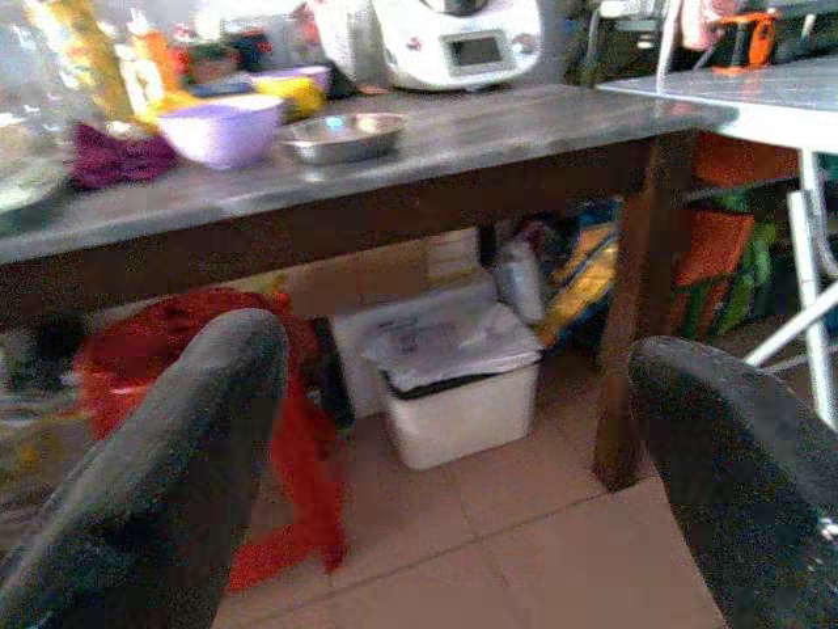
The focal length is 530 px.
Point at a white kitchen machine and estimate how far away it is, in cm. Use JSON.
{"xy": [414, 45], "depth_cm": 90.3}
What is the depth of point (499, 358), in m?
1.03
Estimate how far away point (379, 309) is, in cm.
113.4
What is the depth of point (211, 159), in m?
0.60
